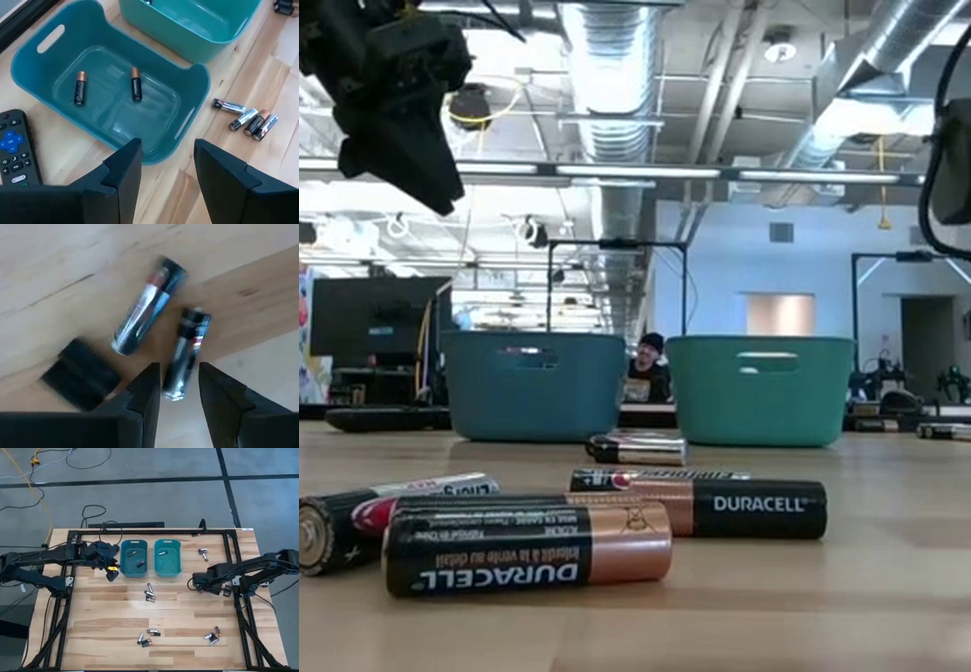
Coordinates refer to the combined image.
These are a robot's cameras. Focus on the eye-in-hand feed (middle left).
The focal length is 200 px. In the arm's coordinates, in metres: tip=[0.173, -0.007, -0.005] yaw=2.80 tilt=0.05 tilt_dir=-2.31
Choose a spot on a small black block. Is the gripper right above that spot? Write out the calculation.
Small black block: pixel (81, 382)
Where the gripper would land: (178, 371)
Error right in the image ≈ -0.050 m
Error up in the image ≈ -0.003 m
Image right, in the arm's axes = (cos(yaw), sin(yaw)) = (cos(2.80), sin(2.80)) = (-0.942, 0.335)
Image up, in the arm's axes = (-sin(yaw), cos(yaw)) = (-0.335, -0.942)
Move = error right · image right + error up · image up = -0.050 · (-0.942, 0.335) + (-0.003) · (-0.335, -0.942) = (0.048, -0.014) m
New position = tip + move = (0.173, -0.007) + (0.048, -0.014) = (0.221, -0.021) m
Distance to move = √(0.048² + (-0.014)²) = 0.050 m
Lined up (within 0.02 m)? 0.050 ≥ 0.02, so no
